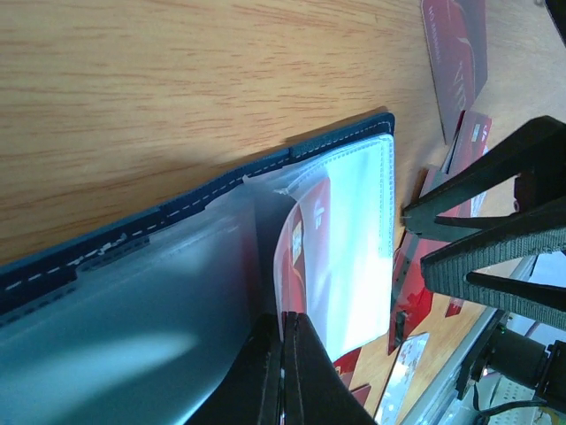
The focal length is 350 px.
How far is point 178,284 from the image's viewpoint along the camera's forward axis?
0.084m

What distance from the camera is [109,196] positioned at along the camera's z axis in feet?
0.233

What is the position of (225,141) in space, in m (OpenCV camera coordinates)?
(-0.014, -0.017, 0.088)

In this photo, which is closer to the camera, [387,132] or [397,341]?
[387,132]

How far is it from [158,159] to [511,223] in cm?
11.9

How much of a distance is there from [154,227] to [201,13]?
0.156ft

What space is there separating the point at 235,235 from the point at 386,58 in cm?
8.7

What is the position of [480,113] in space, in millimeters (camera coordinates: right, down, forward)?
(125, -60, 214)

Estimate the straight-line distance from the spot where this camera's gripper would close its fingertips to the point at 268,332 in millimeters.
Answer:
17

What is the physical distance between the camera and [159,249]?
3.11 inches

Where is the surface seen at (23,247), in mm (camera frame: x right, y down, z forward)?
(-47, 7, 63)

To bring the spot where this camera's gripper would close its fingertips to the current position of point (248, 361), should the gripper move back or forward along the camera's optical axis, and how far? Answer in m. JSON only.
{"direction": "back", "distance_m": 0.029}

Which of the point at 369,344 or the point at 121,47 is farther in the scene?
the point at 369,344

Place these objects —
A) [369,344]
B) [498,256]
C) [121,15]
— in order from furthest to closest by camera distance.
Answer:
[369,344]
[498,256]
[121,15]

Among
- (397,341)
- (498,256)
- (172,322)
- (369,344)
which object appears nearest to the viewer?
(172,322)

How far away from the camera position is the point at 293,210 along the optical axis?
0.096 meters

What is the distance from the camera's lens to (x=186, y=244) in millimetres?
83

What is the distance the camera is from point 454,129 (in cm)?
19.2

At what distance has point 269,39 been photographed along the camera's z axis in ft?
0.287

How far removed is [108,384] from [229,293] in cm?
3.6

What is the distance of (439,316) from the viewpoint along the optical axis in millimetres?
291

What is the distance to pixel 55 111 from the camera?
6.0 centimetres

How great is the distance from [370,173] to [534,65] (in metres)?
0.241

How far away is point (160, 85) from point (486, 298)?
13.6cm

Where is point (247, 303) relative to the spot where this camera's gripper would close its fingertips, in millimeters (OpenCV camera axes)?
(-11, -6, 9)

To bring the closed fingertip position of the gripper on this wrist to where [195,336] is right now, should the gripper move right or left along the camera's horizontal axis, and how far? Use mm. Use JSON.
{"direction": "left", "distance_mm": 23}

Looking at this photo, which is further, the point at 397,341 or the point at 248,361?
the point at 397,341
